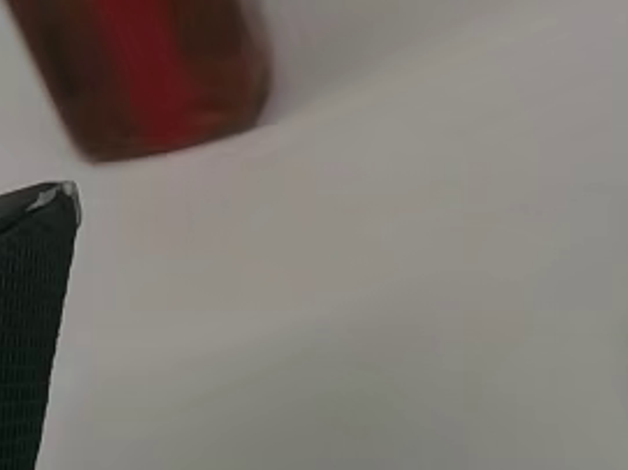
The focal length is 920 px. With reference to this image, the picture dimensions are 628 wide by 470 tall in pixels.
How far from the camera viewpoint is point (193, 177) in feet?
0.585

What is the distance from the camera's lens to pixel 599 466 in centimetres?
11.3

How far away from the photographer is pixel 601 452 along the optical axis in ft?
0.373

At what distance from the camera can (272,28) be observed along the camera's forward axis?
20.8 centimetres

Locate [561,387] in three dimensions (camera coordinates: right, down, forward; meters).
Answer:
(0.032, 0.020, 0.121)

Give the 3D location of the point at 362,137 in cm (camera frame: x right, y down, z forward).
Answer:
(0.9, -1.9, 17.6)

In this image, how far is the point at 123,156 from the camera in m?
0.185

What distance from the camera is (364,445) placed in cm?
12.0

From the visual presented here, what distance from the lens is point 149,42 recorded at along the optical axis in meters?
0.168

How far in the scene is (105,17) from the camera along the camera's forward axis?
163mm

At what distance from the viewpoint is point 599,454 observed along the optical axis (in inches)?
4.48

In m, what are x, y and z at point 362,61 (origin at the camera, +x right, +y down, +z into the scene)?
(0.010, -0.037, 0.193)
